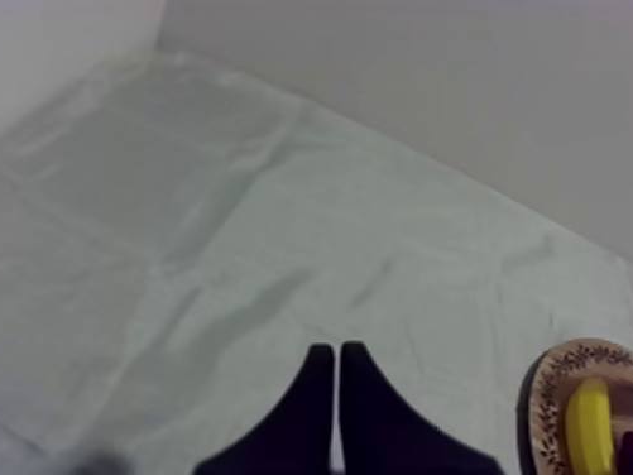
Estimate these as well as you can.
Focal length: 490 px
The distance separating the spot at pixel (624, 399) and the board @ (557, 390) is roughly 10.2 centimetres.
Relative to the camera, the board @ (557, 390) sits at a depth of 38.3 centimetres.
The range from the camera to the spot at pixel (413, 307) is 42.7 centimetres.
